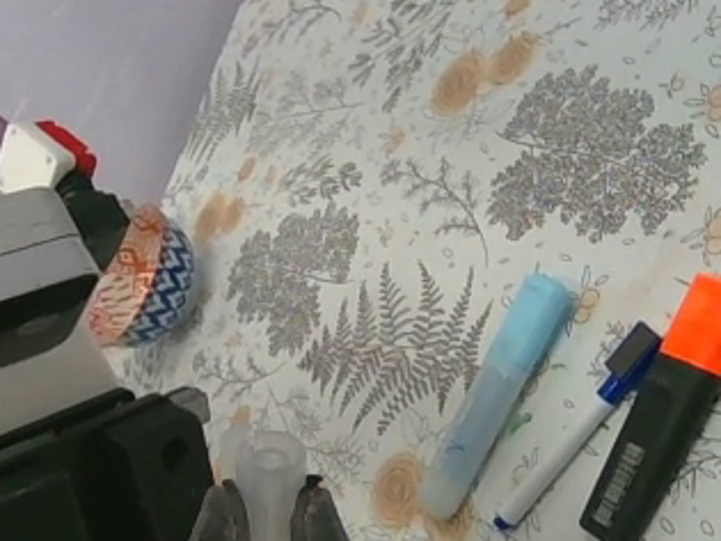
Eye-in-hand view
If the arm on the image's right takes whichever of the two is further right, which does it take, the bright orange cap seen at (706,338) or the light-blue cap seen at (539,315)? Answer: the bright orange cap
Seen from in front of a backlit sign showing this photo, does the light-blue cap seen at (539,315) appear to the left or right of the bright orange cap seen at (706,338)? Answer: left
